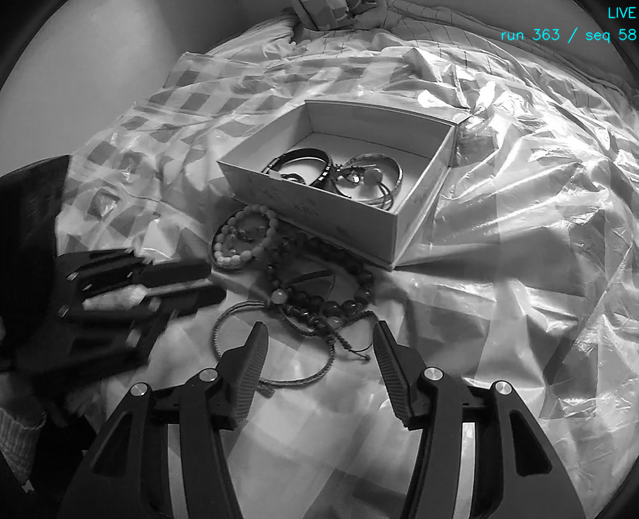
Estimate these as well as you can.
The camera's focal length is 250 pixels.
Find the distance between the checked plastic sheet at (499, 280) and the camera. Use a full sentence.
The checked plastic sheet at (499, 280) has a depth from the camera of 5.1 inches.
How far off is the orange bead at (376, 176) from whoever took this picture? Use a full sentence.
The orange bead at (376, 176) is at a depth of 7.6 inches.
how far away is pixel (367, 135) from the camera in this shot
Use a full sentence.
From the viewpoint of this photo, pixel (367, 135) is 9.4 inches away.
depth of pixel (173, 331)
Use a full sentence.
The camera sees pixel (173, 331) at a depth of 6.6 inches.
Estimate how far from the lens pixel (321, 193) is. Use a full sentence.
The camera sees pixel (321, 193) at a depth of 5.8 inches.
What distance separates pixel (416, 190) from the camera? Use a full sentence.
Seen from the camera, pixel (416, 190) lies at a depth of 5.3 inches.
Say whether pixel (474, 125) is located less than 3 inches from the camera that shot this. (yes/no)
no
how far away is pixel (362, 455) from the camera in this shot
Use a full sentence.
The distance between the lens and pixel (362, 455) is 3.8 inches.
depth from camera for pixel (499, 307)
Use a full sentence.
The distance from the camera to pixel (499, 307) is 4.7 inches.
